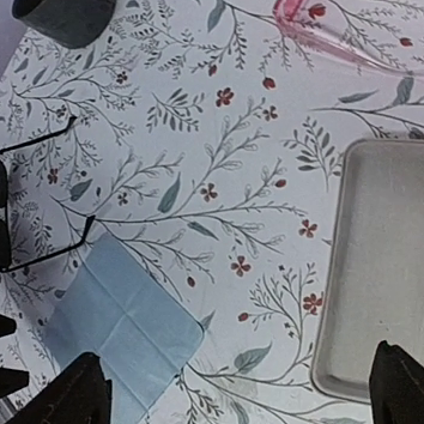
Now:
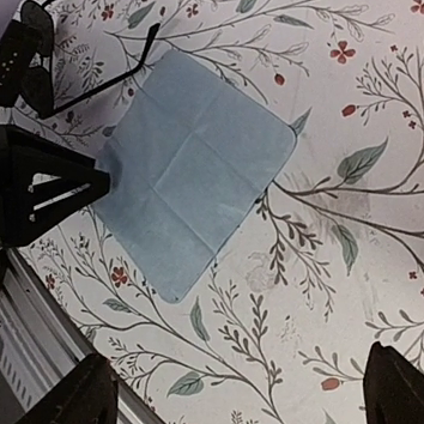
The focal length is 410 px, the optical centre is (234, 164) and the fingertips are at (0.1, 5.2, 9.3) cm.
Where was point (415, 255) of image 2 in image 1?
out of view
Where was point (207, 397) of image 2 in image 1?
out of view
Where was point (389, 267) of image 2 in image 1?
out of view
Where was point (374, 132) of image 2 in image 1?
[261, 337]
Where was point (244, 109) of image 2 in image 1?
[164, 302]
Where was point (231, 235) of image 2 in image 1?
[158, 398]
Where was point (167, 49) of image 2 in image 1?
[103, 232]
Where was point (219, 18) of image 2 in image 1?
[144, 213]
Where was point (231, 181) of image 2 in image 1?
[156, 358]
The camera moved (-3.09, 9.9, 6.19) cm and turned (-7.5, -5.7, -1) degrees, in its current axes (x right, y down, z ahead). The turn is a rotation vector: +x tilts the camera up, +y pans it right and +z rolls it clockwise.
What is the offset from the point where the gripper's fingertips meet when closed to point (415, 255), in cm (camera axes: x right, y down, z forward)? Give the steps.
Match in image 1: out of view, so can't triangulate
Estimated depth ≈ 18.4 cm
Right of the camera ≈ 8.8 cm
Down from the camera ≈ 4.5 cm
Offset = (right, down, depth) - fingertips = (8.8, 4.5, 18.4) - (0.1, 5.2, 9.3) = (8.7, -0.7, 9.1) cm
Between the fingers? no
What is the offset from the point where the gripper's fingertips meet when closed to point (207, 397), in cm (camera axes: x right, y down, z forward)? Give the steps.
Match in image 1: out of view, so can't triangulate
Estimated depth ≈ 22.7 cm
Right of the camera ≈ -1.7 cm
Down from the camera ≈ 14.5 cm
Offset = (right, down, depth) - fingertips = (-1.7, 14.5, 22.7) - (0.1, 5.2, 9.3) = (-1.8, 9.3, 13.4) cm
Between the fingers? no
